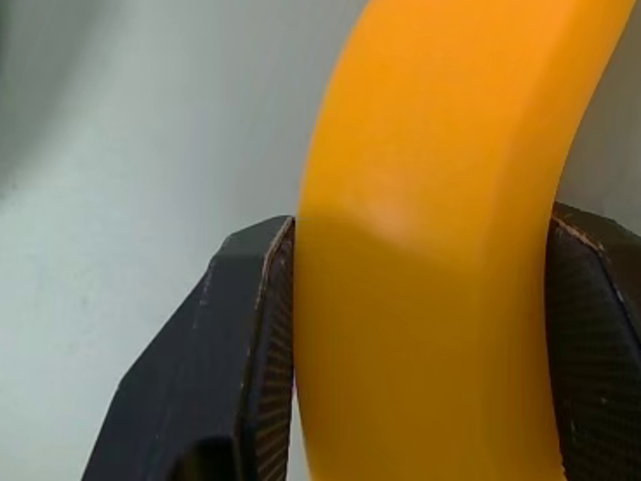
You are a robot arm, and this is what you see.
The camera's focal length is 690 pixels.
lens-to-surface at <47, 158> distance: 13.4 centimetres
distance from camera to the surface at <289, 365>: 8.5 centimetres
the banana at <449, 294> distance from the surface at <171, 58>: 7.4 centimetres
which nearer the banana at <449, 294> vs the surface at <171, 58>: the banana at <449, 294>
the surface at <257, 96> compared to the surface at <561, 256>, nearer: the surface at <561, 256>
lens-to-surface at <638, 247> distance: 7.7 centimetres
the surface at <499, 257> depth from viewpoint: 8.1 centimetres
